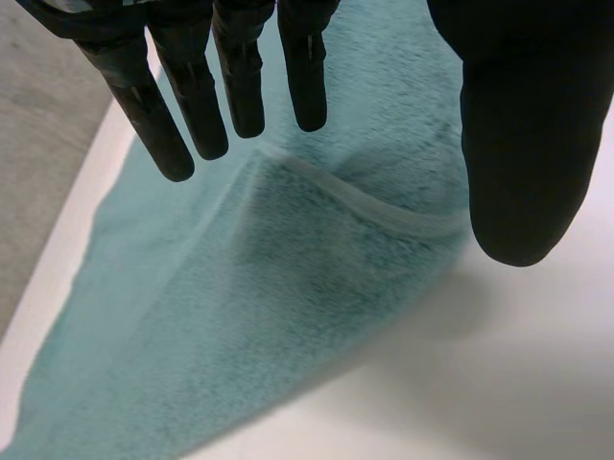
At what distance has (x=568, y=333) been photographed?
117 mm

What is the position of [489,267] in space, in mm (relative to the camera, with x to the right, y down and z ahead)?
(67, 13, 139)

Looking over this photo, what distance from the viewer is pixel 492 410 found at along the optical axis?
12.1 centimetres

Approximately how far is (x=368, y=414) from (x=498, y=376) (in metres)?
0.05

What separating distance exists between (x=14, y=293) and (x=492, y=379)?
66.5 cm

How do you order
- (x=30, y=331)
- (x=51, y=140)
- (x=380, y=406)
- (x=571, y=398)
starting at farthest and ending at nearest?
(x=51, y=140), (x=30, y=331), (x=380, y=406), (x=571, y=398)

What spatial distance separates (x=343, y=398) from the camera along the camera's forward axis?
15.3cm

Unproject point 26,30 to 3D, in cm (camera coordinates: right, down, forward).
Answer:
(-45.8, -33.1, 60.9)

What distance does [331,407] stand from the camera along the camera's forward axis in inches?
6.07

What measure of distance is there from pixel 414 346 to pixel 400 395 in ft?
0.06

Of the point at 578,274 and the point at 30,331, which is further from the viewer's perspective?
the point at 30,331

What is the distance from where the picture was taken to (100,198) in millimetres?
517

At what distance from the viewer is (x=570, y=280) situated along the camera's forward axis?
12.3 cm

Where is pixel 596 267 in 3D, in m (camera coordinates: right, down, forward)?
(0.093, 0.011, 0.120)

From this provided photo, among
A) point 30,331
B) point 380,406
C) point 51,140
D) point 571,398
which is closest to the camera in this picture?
point 571,398

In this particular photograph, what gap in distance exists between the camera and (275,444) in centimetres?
16.4

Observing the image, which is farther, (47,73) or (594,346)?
(47,73)

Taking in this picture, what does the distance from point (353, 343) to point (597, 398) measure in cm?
8.1

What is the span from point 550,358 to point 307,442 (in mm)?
98

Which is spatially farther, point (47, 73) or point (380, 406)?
point (47, 73)

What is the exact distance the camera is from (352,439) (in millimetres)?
144

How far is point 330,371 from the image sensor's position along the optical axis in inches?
6.32

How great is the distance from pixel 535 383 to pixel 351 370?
6.6 cm
